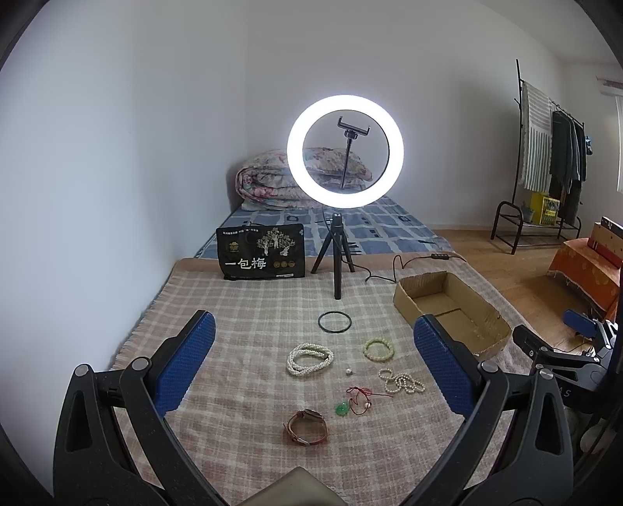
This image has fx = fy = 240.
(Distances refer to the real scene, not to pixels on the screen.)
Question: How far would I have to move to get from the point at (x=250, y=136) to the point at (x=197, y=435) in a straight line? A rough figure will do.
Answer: 68 inches.

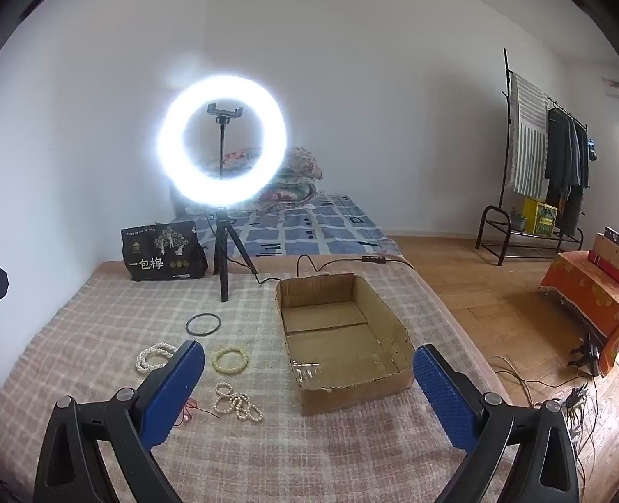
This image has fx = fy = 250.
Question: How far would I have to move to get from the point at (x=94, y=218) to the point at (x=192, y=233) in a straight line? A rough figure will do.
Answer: 16 inches.

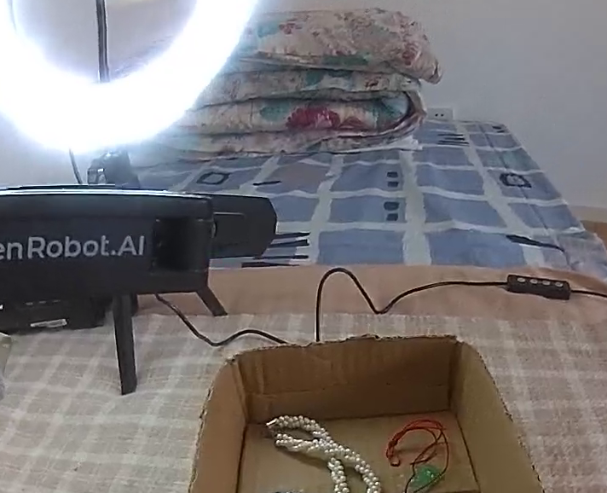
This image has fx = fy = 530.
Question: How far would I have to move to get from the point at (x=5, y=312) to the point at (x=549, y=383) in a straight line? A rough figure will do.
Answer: 22 inches.

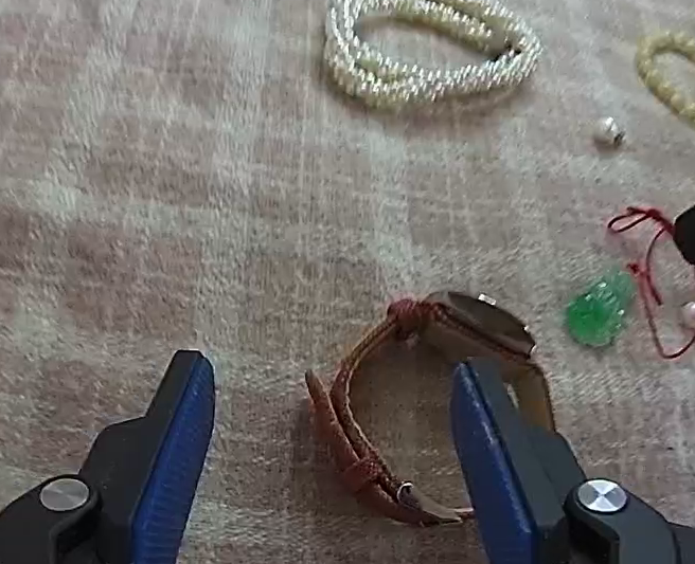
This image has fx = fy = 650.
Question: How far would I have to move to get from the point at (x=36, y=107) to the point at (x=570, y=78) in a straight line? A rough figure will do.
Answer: 8 inches.

